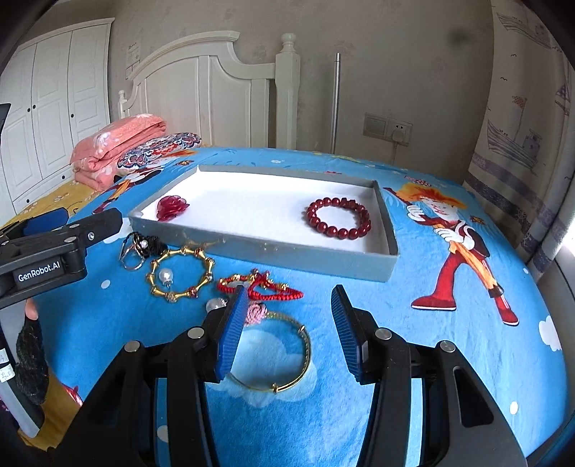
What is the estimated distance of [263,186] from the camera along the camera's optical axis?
1.068 feet

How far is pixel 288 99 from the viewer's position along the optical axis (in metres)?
0.713

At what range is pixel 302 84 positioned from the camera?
715 mm

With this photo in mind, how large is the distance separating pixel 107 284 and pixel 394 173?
53.4 centimetres

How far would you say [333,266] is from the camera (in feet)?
0.616

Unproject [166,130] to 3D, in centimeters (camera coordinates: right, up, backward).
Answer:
(-74.5, 65.2, -108.1)

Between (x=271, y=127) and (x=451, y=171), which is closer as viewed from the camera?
(x=451, y=171)

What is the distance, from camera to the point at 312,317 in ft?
0.529

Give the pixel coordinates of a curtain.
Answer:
[521, 144]

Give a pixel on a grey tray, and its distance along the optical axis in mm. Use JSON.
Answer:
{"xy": [259, 248], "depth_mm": 192}

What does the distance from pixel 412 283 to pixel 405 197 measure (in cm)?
21.0

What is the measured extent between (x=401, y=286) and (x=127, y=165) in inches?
35.05

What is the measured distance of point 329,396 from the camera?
11.1 cm

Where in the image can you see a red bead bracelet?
(339, 217)

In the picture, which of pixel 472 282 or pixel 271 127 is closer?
pixel 472 282

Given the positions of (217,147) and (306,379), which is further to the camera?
(217,147)

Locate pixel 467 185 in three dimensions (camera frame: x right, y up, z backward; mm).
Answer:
(485, 141, -448)

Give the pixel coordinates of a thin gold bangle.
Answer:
(284, 356)

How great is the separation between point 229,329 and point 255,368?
67mm

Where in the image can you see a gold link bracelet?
[182, 275]

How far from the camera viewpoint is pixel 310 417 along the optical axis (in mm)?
100

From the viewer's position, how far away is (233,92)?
2.618 feet

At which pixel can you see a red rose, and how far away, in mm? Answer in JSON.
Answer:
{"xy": [171, 207], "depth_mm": 250}
